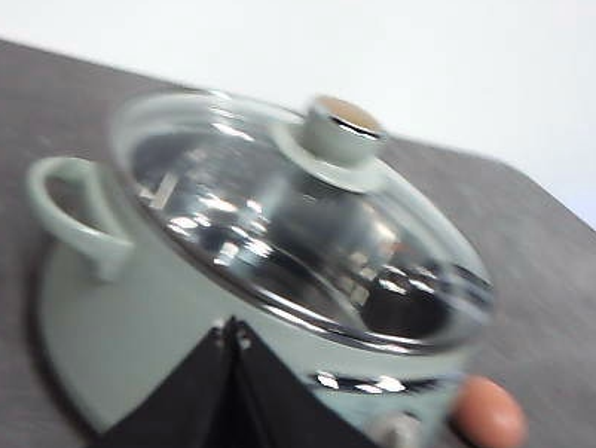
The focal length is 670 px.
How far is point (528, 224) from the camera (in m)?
0.976
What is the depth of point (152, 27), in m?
0.830
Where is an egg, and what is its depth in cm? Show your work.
Pixel: (489, 416)
Edge pixels: (471, 442), (507, 393)
Apparent span = √((507 − 471)² + (442 − 393)²) = 61 px
Actual span ≈ 4.6 cm
Depth = focal length × actual span / apparent span = 670 × 4.6 / 61 = 50.5 cm
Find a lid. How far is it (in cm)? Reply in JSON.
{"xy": [320, 267], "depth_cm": 48.0}
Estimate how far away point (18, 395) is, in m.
0.365
